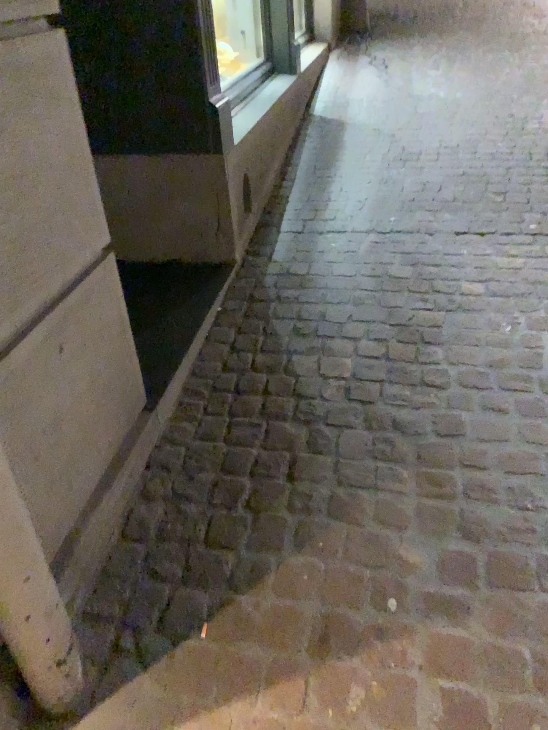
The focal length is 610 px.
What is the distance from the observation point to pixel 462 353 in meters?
2.00

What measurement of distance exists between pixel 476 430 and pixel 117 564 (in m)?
1.02

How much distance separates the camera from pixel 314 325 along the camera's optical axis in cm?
220

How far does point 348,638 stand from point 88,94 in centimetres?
211

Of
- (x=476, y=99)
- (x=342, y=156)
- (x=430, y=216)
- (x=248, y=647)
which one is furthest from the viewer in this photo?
(x=476, y=99)

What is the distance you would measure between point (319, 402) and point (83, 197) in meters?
0.91

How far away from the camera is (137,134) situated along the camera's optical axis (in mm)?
2373

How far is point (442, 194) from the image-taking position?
3078 millimetres

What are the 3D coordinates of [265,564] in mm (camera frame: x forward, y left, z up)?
(1401, 17, -481)

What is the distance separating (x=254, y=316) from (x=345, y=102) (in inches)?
114

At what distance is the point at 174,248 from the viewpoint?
2.57 meters

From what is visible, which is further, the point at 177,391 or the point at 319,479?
the point at 177,391

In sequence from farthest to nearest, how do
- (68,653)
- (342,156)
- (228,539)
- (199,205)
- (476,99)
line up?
1. (476,99)
2. (342,156)
3. (199,205)
4. (228,539)
5. (68,653)

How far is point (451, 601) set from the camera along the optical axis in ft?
4.28

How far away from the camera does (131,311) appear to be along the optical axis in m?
2.26

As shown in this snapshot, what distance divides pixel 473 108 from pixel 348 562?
3801mm

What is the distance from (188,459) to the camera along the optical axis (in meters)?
1.69

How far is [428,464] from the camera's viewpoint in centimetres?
162

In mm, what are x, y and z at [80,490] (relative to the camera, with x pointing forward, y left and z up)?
(1379, 439, -304)

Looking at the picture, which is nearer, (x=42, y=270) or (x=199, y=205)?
(x=42, y=270)

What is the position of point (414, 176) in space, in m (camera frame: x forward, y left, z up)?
(3.29, -0.77, 0.98)

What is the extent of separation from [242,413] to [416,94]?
3.72 m

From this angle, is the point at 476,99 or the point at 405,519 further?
the point at 476,99
